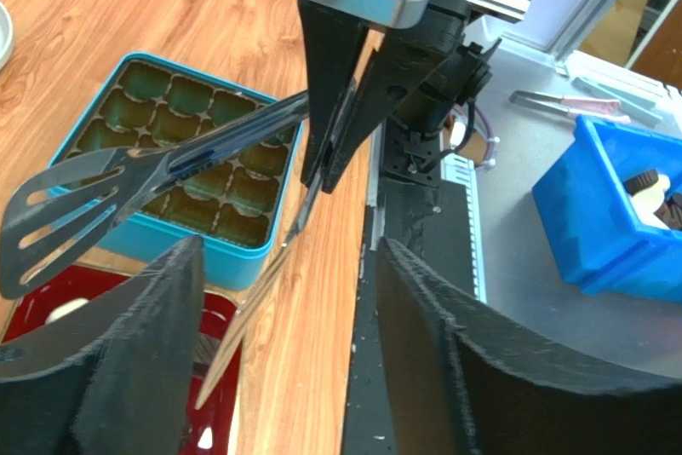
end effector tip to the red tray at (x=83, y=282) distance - 319 mm
